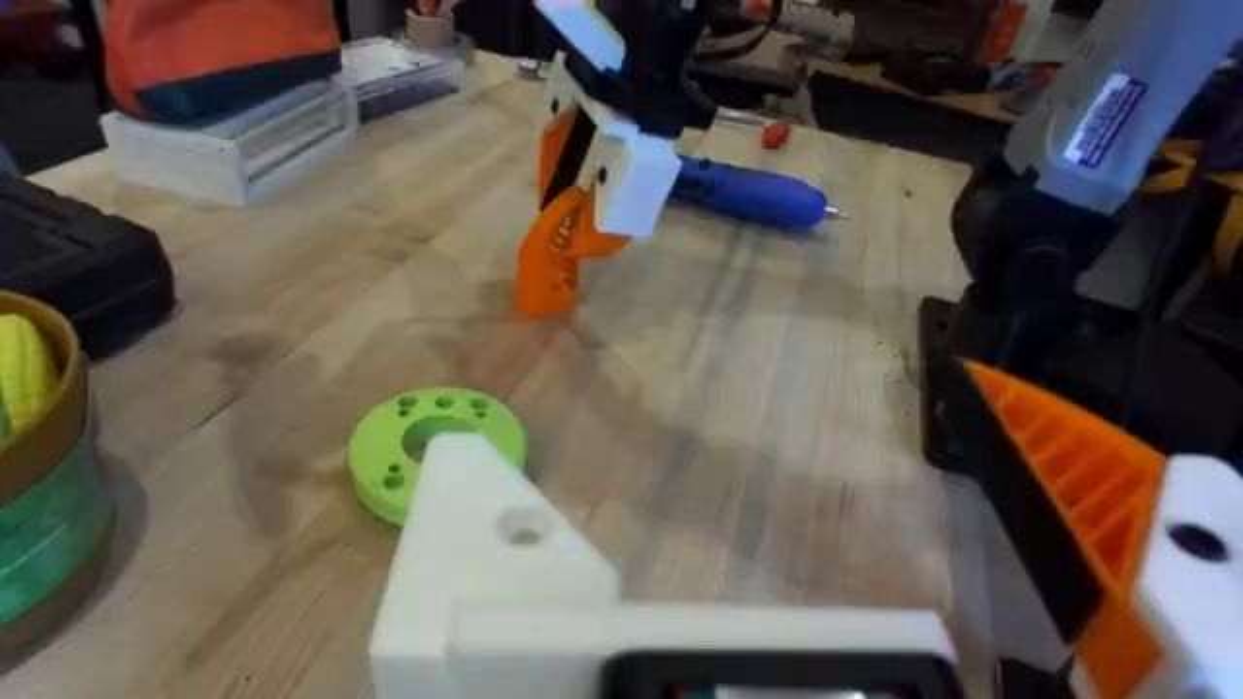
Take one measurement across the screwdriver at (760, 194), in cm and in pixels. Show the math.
Actual span ≈ 4.7 cm
Edge pixels: (755, 222), (765, 171)
Span in pixels = √((765 - 755)² + (222 - 171)²) = 52 px
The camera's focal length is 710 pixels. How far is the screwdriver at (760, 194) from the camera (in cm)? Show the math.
Depth = focal length · actual span / span in pixels = 710 · 4.7 / 52 = 64.2 cm
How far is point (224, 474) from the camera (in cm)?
35.2
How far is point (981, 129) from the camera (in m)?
1.581
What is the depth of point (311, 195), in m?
0.595
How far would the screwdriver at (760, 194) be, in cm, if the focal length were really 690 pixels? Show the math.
Depth = focal length · actual span / span in pixels = 690 · 4.7 / 52 = 62.4 cm
